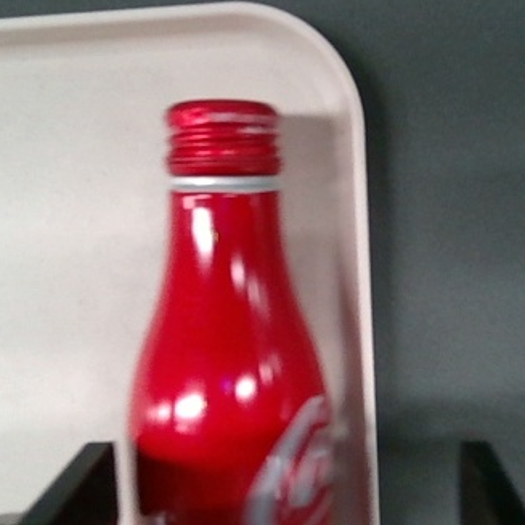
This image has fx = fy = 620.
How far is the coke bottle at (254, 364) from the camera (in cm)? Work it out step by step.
Physical size ~ 4.3 cm
Opposite edges: (138, 364), (317, 364)
Size in pixels = 317 - 138 = 179 px
Distance = focal length * physical size / size in pixels = 620 * 4.3 / 179 = 14.9 cm
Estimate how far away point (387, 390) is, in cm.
18.7
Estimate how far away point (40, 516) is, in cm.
10.9
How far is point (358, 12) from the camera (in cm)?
17.7
